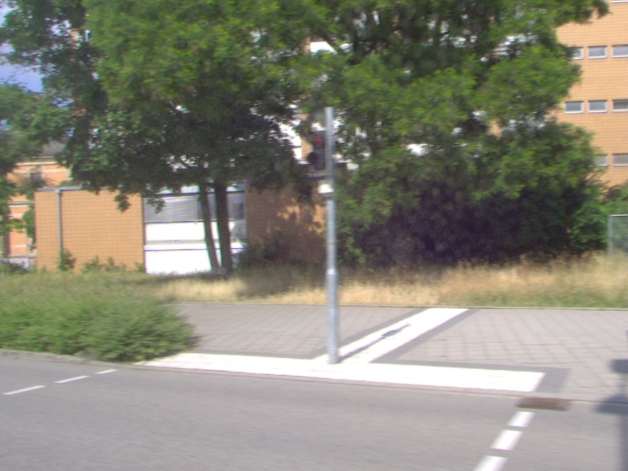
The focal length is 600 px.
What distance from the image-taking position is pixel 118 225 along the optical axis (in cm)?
3393

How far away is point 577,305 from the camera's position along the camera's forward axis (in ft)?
40.2

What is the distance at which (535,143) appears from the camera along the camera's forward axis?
16182 millimetres

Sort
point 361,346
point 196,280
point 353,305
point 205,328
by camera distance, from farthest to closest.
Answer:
point 196,280
point 353,305
point 205,328
point 361,346

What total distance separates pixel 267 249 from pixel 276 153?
639 inches

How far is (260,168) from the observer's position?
15.3m

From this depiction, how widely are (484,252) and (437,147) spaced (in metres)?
10.3

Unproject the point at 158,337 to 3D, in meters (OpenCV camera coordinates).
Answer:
(-2.49, 1.61, 10.00)

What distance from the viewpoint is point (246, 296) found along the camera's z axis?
1716cm

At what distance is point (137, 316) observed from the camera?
32.3 feet

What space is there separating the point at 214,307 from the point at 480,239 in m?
13.1

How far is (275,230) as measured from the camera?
1240 inches

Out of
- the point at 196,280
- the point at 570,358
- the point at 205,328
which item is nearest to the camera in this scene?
the point at 570,358

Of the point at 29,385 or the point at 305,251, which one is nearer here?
the point at 29,385

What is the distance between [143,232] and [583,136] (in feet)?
78.8

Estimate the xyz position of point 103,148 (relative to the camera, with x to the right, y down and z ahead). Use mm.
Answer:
(-6377, -2535, 19366)

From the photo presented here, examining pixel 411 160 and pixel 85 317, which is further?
pixel 411 160

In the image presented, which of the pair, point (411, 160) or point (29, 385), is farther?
point (411, 160)

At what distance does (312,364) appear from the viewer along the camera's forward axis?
27.9ft

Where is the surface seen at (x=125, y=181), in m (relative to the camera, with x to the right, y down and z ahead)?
(-6.34, -1.73, 21.37)

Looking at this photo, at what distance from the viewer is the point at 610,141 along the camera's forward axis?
1557 inches

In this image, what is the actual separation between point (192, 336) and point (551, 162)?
427 inches

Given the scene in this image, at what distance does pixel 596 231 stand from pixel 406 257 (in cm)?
782
